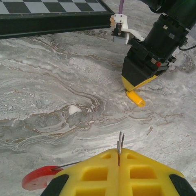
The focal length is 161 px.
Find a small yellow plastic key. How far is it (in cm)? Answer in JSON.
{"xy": [135, 98], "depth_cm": 34.1}
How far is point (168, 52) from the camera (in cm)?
27.7
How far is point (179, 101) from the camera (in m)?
0.391
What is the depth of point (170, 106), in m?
0.371
